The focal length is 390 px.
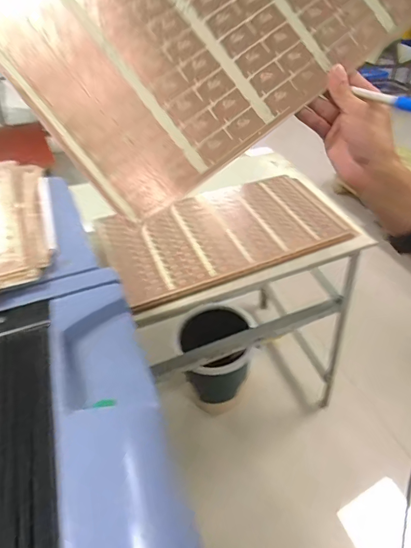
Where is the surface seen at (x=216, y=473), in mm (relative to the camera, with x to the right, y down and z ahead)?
(45, 550, 1224)

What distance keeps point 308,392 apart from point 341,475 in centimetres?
25.9

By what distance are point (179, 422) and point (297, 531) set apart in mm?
432

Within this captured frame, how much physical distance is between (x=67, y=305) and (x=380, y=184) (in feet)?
1.199

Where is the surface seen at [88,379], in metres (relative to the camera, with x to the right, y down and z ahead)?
(-0.107, 0.096, 0.424)

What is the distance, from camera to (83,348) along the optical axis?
0.450 meters

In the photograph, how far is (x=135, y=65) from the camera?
372 millimetres

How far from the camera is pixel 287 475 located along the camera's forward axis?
1265 millimetres

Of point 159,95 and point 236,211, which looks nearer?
point 159,95

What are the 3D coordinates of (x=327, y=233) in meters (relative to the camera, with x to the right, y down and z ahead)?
(0.281, -0.095, 0.864)

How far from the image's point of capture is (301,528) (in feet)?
3.786

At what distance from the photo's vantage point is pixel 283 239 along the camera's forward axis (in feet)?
2.799

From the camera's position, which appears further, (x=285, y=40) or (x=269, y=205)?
(x=269, y=205)

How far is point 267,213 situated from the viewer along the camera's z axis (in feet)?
3.045

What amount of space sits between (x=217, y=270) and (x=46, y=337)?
0.408 m

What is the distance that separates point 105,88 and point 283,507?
1.204 metres

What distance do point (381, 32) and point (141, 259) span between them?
61.5 cm

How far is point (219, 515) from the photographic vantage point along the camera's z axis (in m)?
1.142

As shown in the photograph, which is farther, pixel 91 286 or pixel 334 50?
pixel 91 286

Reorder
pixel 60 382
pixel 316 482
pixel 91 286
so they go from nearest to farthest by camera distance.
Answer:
pixel 60 382 → pixel 91 286 → pixel 316 482

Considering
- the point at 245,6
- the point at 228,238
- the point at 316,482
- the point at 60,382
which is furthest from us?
the point at 316,482

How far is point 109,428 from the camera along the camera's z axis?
39.5 centimetres

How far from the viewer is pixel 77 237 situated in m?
0.563
